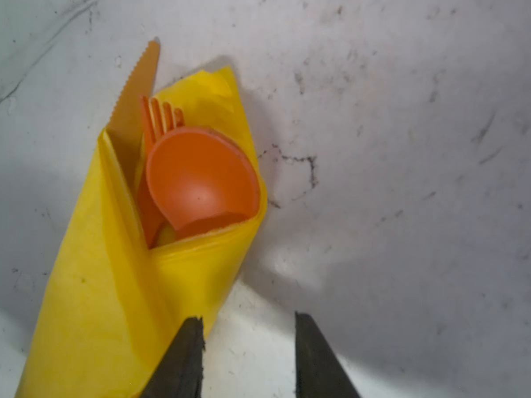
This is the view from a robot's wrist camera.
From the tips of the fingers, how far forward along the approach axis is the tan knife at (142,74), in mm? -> 62 mm
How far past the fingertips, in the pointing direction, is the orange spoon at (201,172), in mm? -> 28 mm
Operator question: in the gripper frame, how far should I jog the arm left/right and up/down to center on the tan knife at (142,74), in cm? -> left: 4 cm, up: 6 cm
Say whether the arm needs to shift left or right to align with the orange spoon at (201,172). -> left
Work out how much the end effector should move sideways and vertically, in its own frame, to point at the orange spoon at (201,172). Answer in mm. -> left: 13 mm, up: 39 mm
